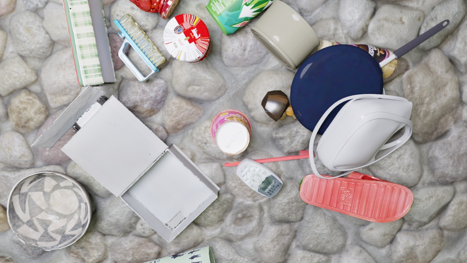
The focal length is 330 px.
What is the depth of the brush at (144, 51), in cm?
71.4
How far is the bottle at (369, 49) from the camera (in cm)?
72.9
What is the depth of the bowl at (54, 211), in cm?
75.3
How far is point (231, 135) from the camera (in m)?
0.675
